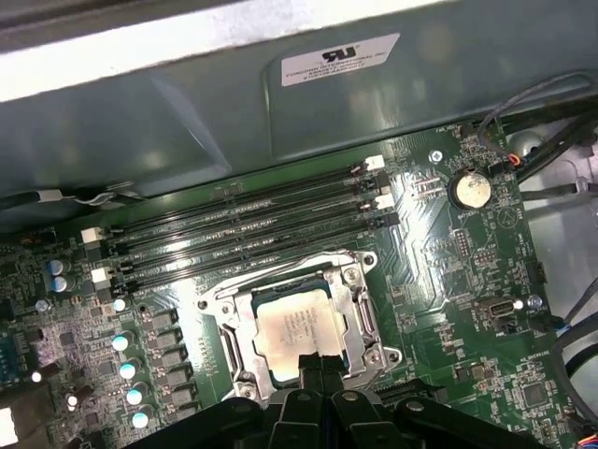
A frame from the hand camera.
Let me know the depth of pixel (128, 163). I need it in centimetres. 14.9 centimetres
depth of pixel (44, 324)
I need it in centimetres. 19.9 centimetres
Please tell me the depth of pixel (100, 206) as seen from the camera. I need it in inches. 7.6 inches
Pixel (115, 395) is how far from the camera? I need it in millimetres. 201 millimetres
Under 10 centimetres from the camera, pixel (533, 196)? No
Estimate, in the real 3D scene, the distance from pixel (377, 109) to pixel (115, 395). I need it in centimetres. 20.0 centimetres
